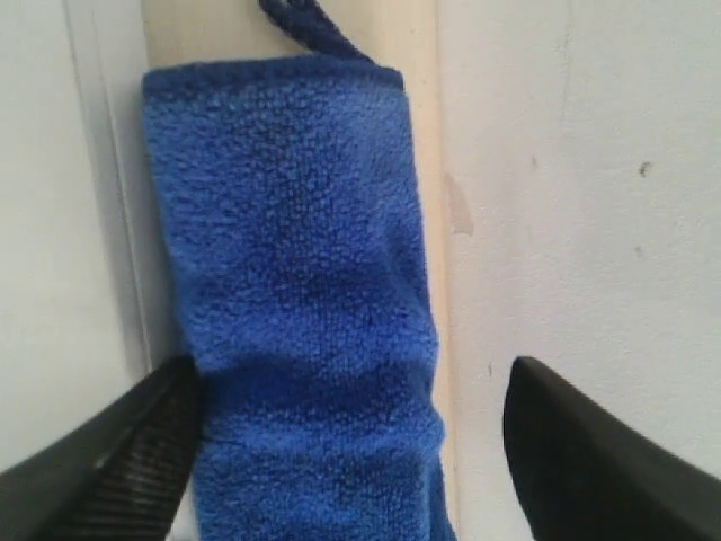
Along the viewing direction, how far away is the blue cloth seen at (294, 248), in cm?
10.8
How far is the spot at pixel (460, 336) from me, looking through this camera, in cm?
20.2
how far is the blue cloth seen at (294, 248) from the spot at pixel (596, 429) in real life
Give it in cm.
6.1
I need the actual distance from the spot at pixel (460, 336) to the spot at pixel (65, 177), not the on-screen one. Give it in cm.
13.9
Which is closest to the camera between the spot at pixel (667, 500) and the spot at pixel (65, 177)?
spot at pixel (667, 500)
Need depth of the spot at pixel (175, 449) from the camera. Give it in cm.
10.1
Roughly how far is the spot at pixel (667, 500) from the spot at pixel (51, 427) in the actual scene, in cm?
11.0
